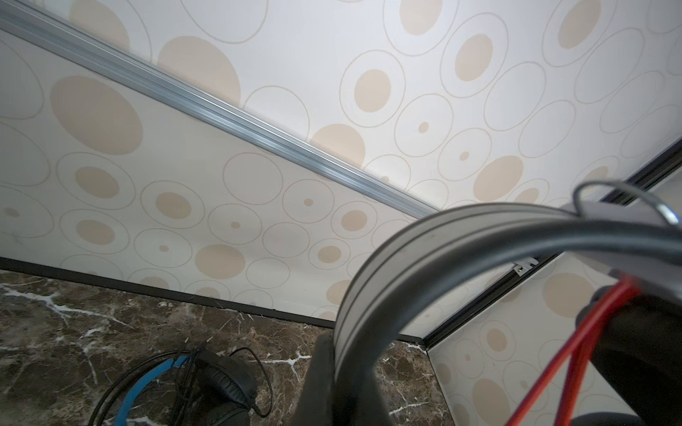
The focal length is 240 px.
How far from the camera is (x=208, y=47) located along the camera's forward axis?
1.028 ft

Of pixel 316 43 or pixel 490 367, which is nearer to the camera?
pixel 316 43

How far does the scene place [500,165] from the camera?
1.603 ft

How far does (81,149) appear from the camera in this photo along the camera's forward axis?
36.5 cm

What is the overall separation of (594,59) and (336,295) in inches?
27.12

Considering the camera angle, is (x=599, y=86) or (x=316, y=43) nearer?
(x=316, y=43)

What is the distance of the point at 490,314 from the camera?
0.748 metres

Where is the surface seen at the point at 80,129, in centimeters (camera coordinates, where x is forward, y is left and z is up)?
(34.9, 37.8, 11.5)

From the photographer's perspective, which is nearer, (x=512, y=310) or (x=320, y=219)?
(x=320, y=219)

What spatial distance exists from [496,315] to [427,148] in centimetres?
59.3

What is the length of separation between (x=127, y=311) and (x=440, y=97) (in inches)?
27.08

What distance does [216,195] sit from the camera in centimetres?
44.5

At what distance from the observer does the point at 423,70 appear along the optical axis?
36.4cm

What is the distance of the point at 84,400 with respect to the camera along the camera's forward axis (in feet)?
1.192

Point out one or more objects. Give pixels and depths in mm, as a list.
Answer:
- black headphones [206,383]: 404 mm

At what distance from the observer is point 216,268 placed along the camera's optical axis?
1.803 ft

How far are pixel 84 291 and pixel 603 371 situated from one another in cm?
70.6

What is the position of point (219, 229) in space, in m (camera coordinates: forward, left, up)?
(0.490, 0.244, -0.031)
